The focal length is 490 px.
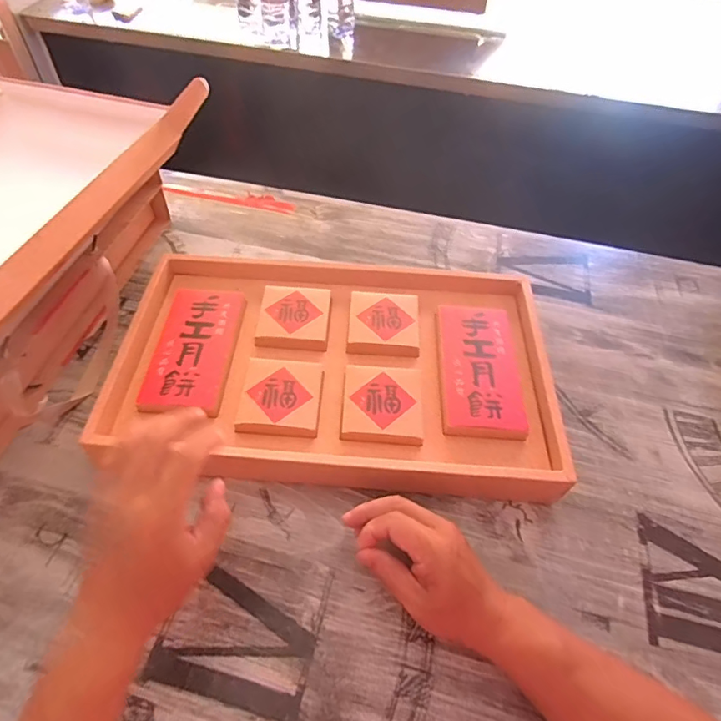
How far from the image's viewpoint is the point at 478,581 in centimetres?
40.4

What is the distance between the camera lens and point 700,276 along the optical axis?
0.750 meters

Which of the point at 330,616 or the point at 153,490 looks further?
the point at 330,616

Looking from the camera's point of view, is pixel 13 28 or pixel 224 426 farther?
pixel 13 28

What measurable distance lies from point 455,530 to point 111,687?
0.270 m

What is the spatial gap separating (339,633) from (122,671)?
0.621 feet

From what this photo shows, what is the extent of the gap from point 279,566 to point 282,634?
0.187ft

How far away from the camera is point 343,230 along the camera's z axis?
76.0cm

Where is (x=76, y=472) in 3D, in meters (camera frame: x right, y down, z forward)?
(-0.304, 0.119, 0.509)

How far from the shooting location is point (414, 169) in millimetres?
1529

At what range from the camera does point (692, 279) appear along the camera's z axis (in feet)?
2.450

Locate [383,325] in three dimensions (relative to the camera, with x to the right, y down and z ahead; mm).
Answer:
(26, -44, 585)

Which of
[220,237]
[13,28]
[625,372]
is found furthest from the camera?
[13,28]

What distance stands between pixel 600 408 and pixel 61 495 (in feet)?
1.998

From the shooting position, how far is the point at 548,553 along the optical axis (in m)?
0.493

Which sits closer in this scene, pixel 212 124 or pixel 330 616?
pixel 330 616

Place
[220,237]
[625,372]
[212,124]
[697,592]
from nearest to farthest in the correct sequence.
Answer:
1. [697,592]
2. [625,372]
3. [220,237]
4. [212,124]

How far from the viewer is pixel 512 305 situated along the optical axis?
2.101 ft

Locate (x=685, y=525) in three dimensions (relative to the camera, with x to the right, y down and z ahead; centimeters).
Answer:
(33.2, 16.8, 52.1)

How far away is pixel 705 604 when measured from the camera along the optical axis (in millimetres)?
477

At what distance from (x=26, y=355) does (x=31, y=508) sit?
16.4cm

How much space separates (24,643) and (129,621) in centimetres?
19.4

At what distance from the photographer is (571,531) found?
50.7cm
